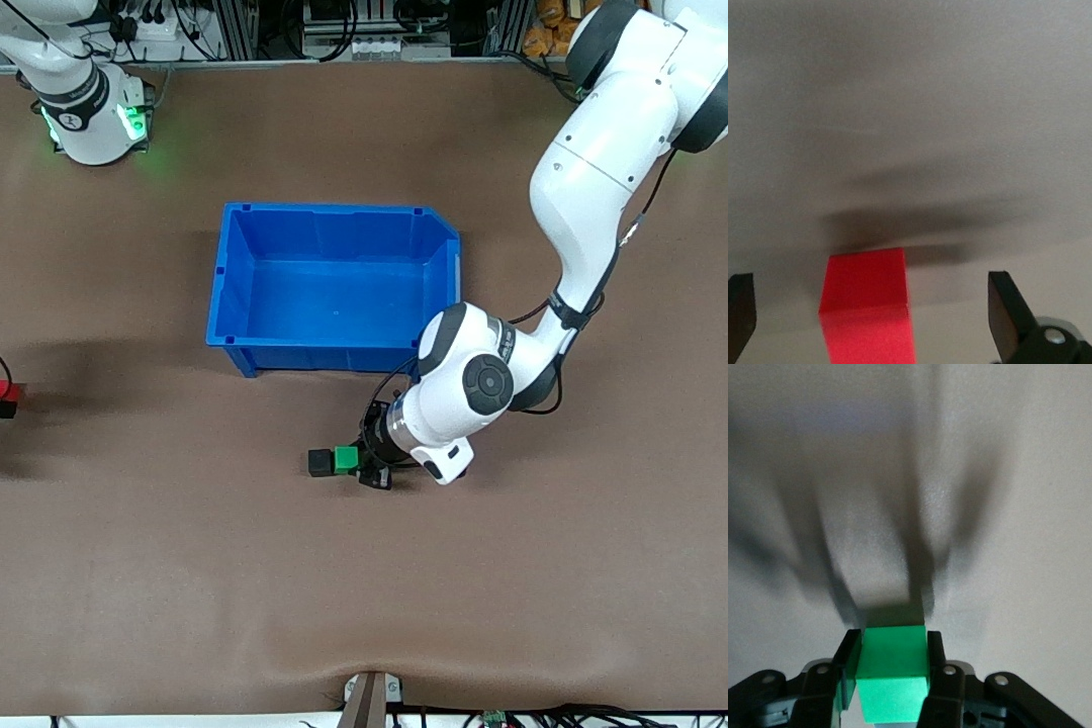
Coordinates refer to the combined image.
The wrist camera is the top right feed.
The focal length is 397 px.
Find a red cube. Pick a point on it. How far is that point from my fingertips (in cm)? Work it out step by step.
Where the fingertips would meet: at (871, 278), depth ~ 16.4 cm
Red cube: at (866, 322), depth ~ 15.5 cm
Forward = object depth - fingertip depth = 15.5 - 16.4 = -0.9 cm
Right of the fingertips ~ -0.2 cm
Down from the fingertips ~ 1.4 cm
Straight-line distance = sqrt(forward**2 + right**2 + down**2) = sqrt((-0.9)**2 + (-0.2)**2 + 1.4**2) = 1.7 cm
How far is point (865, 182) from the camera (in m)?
0.169
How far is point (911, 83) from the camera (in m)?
0.153
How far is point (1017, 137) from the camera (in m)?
0.163
